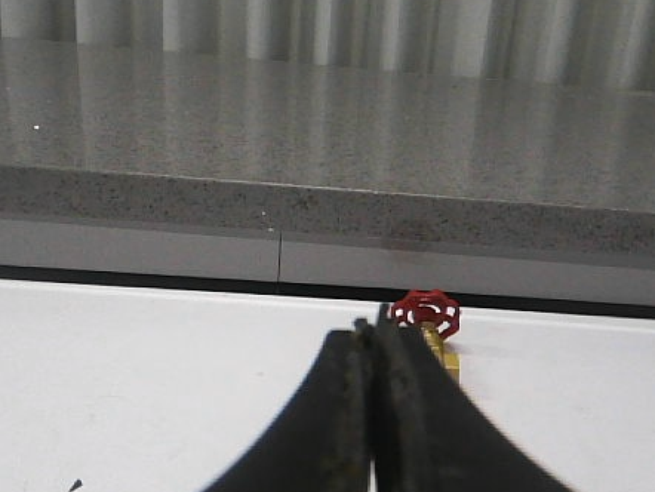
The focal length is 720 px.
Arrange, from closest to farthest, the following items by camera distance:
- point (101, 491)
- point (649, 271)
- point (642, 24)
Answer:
point (101, 491) < point (649, 271) < point (642, 24)

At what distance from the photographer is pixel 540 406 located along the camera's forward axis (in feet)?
1.583

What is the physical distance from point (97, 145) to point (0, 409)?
0.260 metres

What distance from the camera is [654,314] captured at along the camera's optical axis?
610mm

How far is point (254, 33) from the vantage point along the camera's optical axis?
106.1 cm

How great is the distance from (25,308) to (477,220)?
1.157 feet

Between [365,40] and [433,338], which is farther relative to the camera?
[365,40]

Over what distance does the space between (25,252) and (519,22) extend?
80.0cm

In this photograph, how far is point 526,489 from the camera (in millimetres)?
72

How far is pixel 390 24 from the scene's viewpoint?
1.059 meters

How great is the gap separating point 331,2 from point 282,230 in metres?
0.570

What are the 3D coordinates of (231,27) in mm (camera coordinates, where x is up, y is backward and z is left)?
(328, -1088, 143)

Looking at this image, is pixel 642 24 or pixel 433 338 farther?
pixel 642 24

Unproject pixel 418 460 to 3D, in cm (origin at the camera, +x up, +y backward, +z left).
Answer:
(-2.3, -8.1, -1.0)

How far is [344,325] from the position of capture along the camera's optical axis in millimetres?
566

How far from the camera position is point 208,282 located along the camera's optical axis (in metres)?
0.620

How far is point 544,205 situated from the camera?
0.566 metres

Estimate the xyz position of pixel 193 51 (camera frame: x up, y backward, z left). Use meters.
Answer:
(0.291, -1.086, 0.200)

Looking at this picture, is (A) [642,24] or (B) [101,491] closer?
(B) [101,491]

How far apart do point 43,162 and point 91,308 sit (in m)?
0.121

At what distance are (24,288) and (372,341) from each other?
0.536 m

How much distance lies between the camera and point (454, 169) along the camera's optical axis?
645 millimetres

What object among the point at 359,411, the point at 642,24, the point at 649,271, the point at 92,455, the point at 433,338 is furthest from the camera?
the point at 642,24
